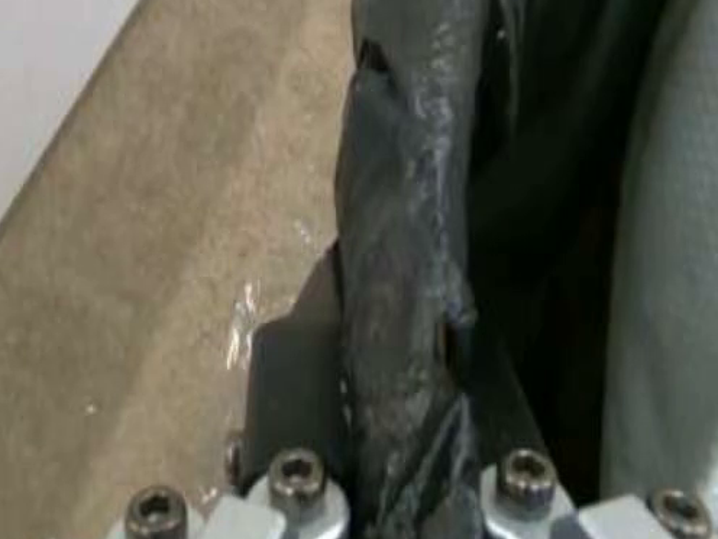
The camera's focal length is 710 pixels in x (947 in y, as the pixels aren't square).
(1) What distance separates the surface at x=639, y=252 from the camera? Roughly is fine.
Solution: 17 cm
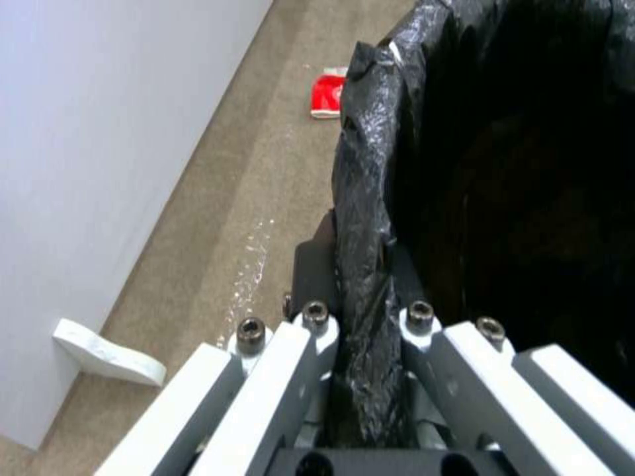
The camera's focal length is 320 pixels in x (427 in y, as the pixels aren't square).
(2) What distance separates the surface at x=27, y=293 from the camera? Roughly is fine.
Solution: 45 cm
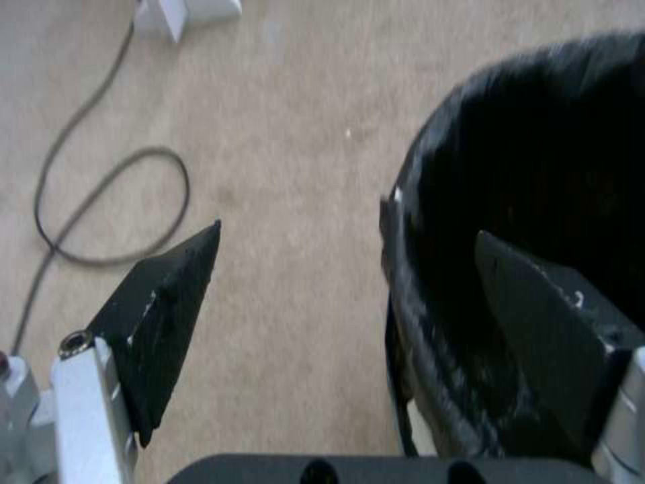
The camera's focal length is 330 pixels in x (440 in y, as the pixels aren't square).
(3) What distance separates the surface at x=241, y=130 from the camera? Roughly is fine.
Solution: 66 cm
